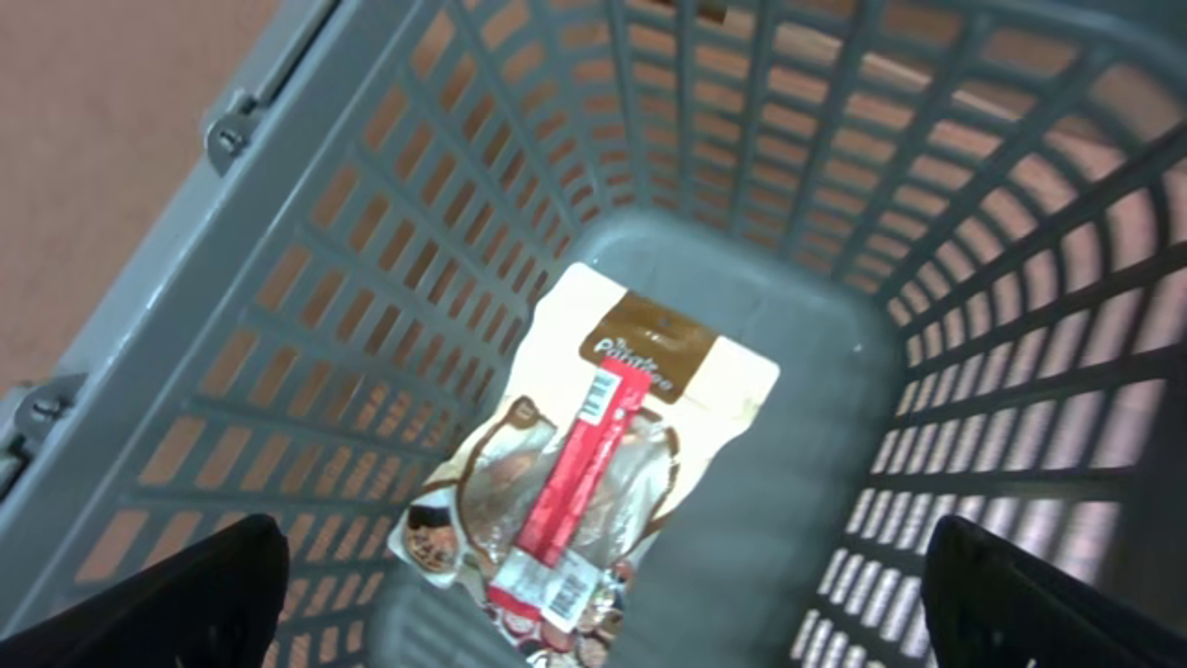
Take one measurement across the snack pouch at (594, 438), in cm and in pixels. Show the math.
Real size: about 21.5 cm
Edges: (487, 613), (673, 311)
Size in the image = sqrt((673 - 487)^2 + (613 - 311)^2) = 355 px
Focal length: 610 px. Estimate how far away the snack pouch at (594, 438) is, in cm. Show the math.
Distance = focal length * real size / size in the image = 610 * 21.5 / 355 = 36.9 cm
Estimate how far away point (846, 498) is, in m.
0.348
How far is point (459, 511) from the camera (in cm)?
37.0
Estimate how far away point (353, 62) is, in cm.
20.4
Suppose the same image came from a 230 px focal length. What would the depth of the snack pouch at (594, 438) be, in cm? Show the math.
Distance = focal length * real size / size in the image = 230 * 21.5 / 355 = 13.9 cm
